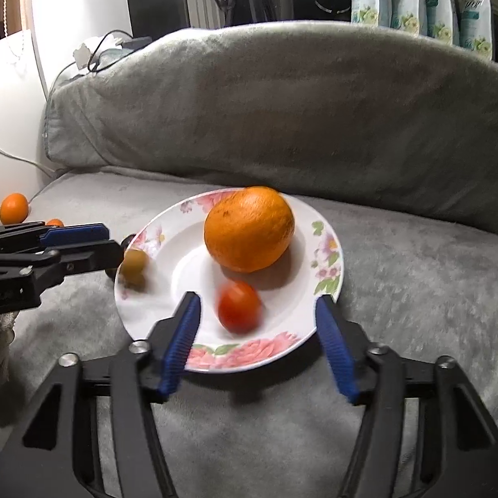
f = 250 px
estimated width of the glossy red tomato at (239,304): 3.0cm
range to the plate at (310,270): 18.7cm
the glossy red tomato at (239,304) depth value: 15.7cm
